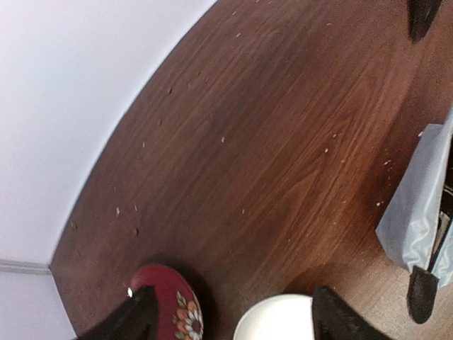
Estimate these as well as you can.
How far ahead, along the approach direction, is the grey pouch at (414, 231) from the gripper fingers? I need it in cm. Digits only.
4.2
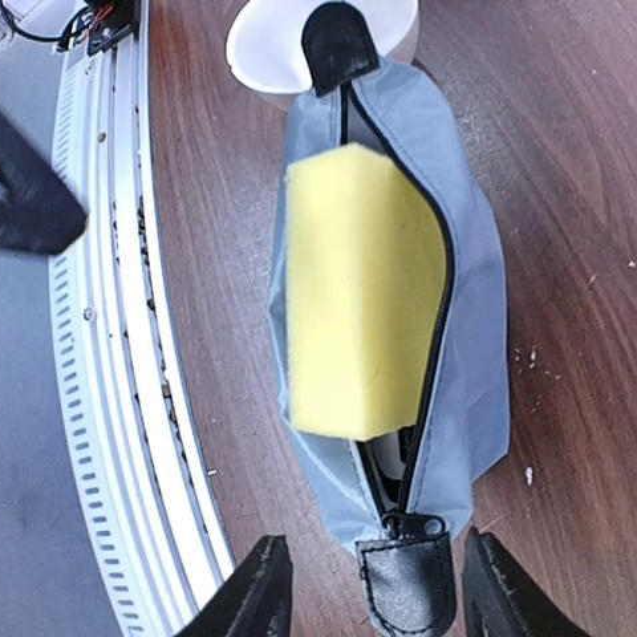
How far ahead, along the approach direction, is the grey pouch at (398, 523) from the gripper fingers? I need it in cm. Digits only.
3.1
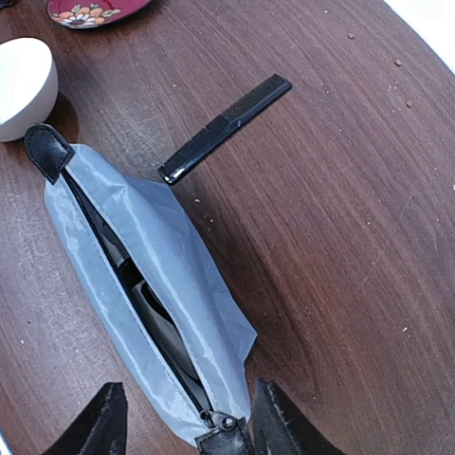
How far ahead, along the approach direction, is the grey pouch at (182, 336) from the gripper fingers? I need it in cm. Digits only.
6.6
